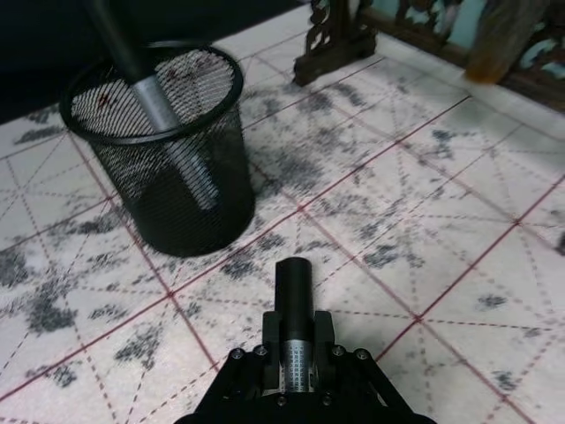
I want to know how far the marker at column 294, row 292 is from the camera. Measure in millimetres. Digits only.
Answer:
169
Depth to the spot at column 282, row 65, please. Measure in millimetres. Digits only.
Answer:
355
How far from the camera would you say the spot at column 222, row 236 is, in millimetres? Digits only.
Answer:
217
Identify the one closer to the camera: the spot at column 418, row 101 or the spot at column 85, row 61.
Answer:
spot at column 418, row 101
How far back from the spot at column 54, row 269 is the spot at column 15, row 171 along the optical axis, in millimetres? Digits only.
Answer:
54
Please report the distance between the lens and the spot at column 173, row 213. Measure in millimetres. Digits only.
Answer:
187
Length of the straight line joining the marker at column 294, row 292 and the spot at column 282, row 65, in millimetres? Digits only.
Answer:
266
